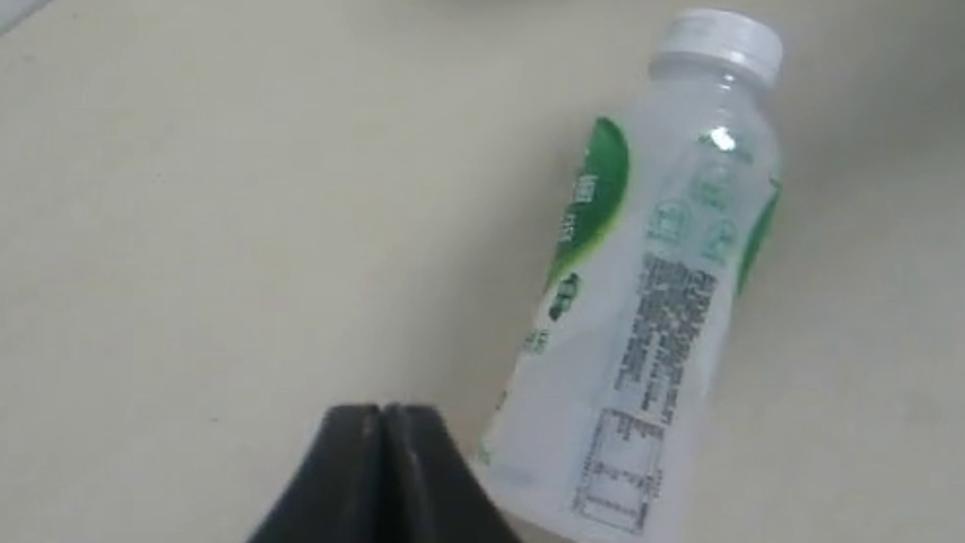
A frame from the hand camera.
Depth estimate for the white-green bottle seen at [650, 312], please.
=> 28.7 cm
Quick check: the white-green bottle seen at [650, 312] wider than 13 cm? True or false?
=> false
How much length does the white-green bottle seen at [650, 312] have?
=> 17.4 cm
